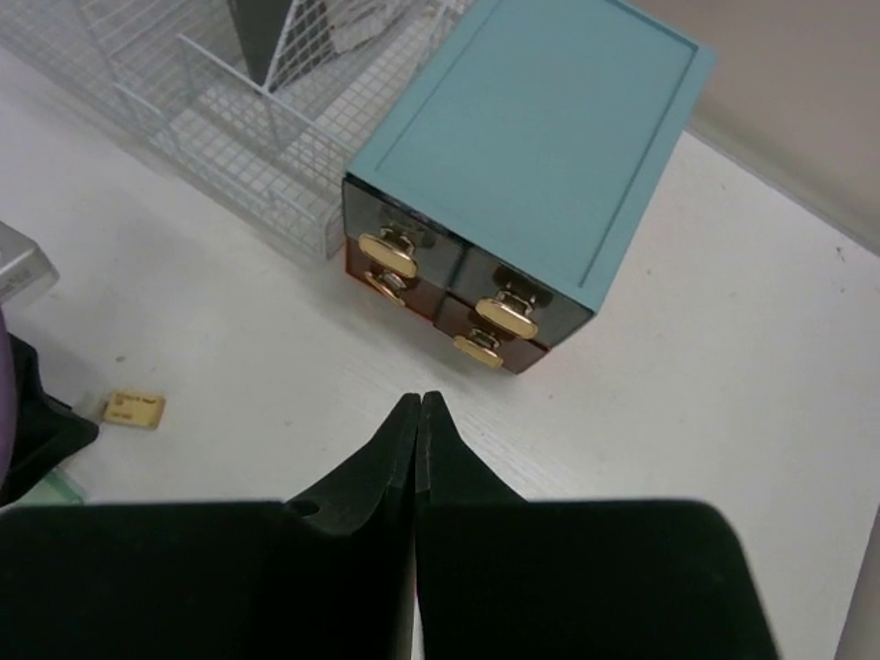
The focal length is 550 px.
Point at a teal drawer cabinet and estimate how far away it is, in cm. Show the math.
Location: (550, 139)
Edge pixels: (400, 97), (635, 229)
Size in pixels = sqrt((635 - 400)^2 + (229 - 97)^2) = 270 px
Real size ≈ 15.9 cm
Distance = focal length * real size / size in pixels = 550 * 15.9 / 270 = 32.4 cm
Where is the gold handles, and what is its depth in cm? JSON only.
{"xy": [502, 314], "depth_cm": 32.5}
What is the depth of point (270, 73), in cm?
39.5
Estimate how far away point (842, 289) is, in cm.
51.9
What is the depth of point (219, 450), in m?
0.383
